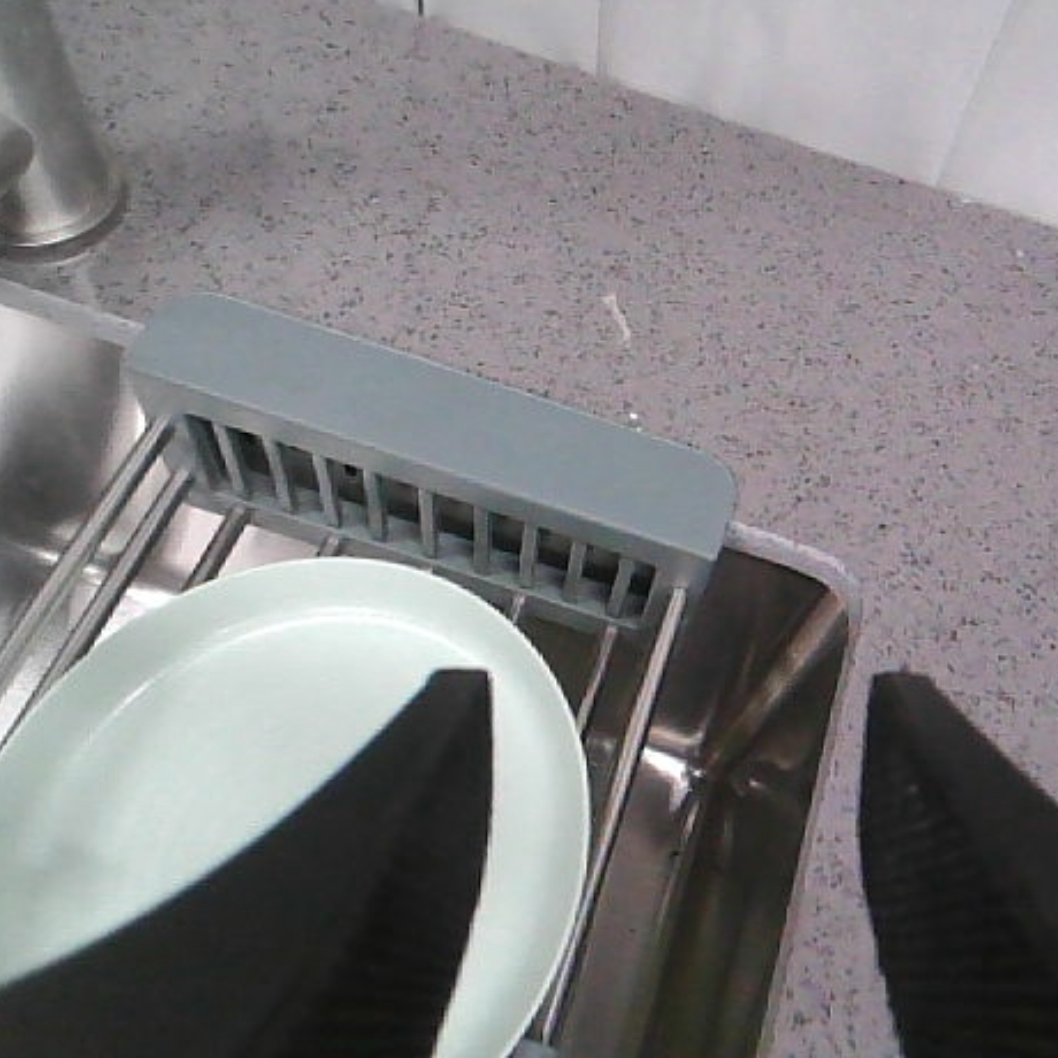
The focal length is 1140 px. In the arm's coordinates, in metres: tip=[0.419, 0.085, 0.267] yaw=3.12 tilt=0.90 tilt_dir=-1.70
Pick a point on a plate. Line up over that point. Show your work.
Plate: pixel (205, 718)
Going straight down, the gripper lands at: (546, 987)
Gap right in the image ≈ -0.110 m
Gap up in the image ≈ 0.080 m
Image right, in the arm's axes = (cos(yaw), sin(yaw)) = (cos(3.12), sin(3.12)) = (-1.000, 0.022)
Image up, in the arm's axes = (-sin(yaw), cos(yaw)) = (-0.022, -1.000)
Move = gap right * image right + gap up * image up = -0.110 * (-1.000, 0.022) + 0.080 * (-0.022, -1.000) = (0.108, -0.082) m
New position = tip + move = (0.419, 0.085) + (0.108, -0.082) = (0.527, 0.003) m
Length of the move = sqrt(0.108^2 + (-0.082)^2) = 0.136 m
Lined up to begin with (within 0.02 m)? 0.136 >= 0.02, so no
